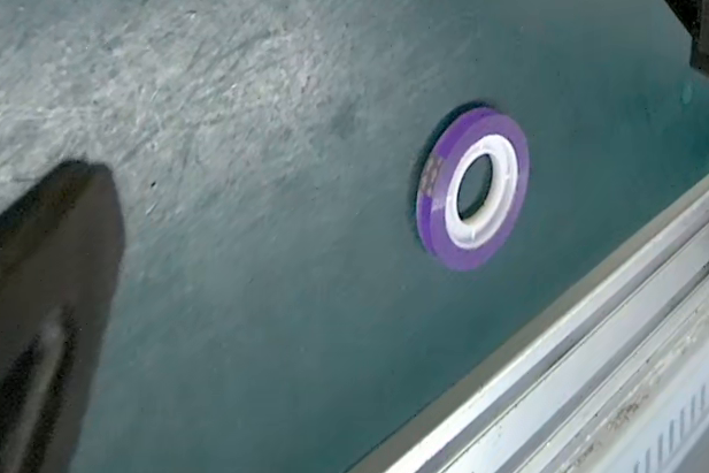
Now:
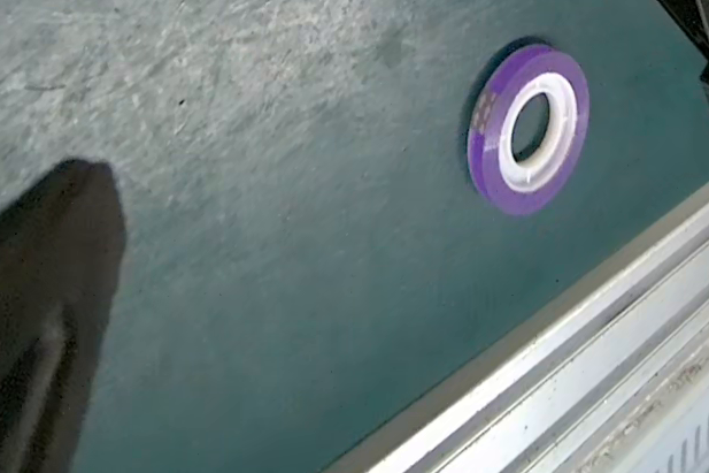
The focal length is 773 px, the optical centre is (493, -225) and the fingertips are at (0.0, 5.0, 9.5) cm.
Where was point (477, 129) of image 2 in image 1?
[424, 192]
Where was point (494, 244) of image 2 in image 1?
[441, 299]
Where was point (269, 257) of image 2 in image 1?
[232, 324]
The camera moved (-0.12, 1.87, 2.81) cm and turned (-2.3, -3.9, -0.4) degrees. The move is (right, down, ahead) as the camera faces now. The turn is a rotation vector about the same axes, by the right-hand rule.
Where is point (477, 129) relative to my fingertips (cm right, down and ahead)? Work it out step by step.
In image 1: (424, 192)
Lens distortion: small, but non-square pixels can throw off triangulation
Depth by eye ~ 26.0 cm
Right of the camera ~ -0.6 cm
Down from the camera ~ 11.2 cm
Offset = (right, down, depth) - fingertips = (-0.6, 11.2, 26.0) - (0.0, 5.0, 9.5) = (-0.6, 6.2, 16.5) cm
Between the fingers? no
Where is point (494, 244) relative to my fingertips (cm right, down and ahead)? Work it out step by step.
In image 1: (441, 299)
Lens distortion: small, but non-square pixels can throw off triangulation
Depth by eye ~ 27.3 cm
Right of the camera ~ 0.0 cm
Down from the camera ~ 15.6 cm
Offset = (right, down, depth) - fingertips = (0.0, 15.6, 27.3) - (0.0, 5.0, 9.5) = (0.0, 10.6, 17.8) cm
Between the fingers? no
